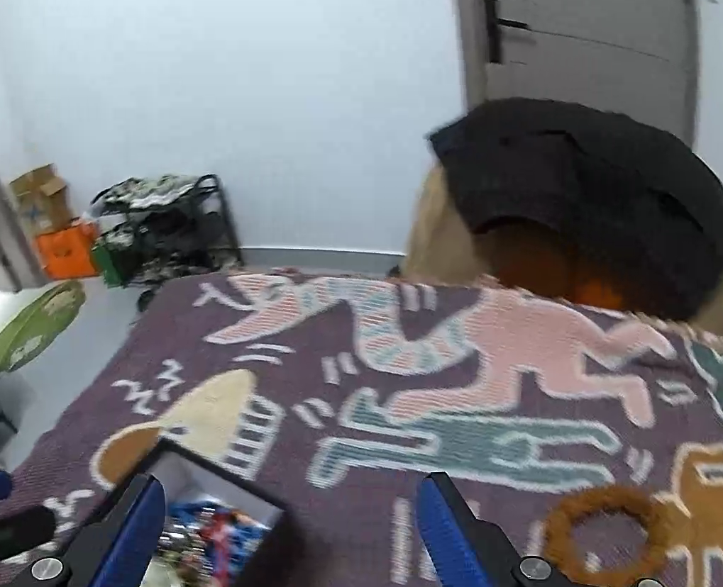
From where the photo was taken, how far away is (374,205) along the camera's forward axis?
174.4 centimetres

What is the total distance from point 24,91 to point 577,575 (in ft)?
8.81

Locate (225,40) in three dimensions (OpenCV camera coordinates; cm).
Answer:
(-46.4, -100.5, 143.1)

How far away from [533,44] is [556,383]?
4.423ft

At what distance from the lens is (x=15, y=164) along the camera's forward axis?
6.256 ft

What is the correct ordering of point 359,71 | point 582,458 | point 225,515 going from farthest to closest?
1. point 359,71
2. point 582,458
3. point 225,515

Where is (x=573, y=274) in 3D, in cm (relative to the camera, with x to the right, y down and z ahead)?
(33.0, -4.0, 62.4)

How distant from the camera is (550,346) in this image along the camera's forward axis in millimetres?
372

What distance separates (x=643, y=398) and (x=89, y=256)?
2.52 m

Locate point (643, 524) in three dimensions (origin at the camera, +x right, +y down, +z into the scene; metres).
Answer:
(0.202, 0.142, 0.222)

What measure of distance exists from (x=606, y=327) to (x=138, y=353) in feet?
1.52

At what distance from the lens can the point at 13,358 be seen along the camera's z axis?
1624 millimetres

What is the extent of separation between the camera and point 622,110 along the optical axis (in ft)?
4.12

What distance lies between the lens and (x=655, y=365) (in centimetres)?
34.2

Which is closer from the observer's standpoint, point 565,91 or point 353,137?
point 565,91

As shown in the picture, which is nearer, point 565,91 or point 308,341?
point 308,341

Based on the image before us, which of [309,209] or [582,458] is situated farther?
[309,209]

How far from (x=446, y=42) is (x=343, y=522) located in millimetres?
1498

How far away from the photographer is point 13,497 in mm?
245

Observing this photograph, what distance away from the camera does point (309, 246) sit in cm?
193.0

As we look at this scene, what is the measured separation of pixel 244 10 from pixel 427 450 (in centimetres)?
164.8

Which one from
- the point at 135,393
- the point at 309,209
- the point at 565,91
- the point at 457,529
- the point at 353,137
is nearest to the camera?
the point at 457,529

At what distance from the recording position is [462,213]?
0.56 metres
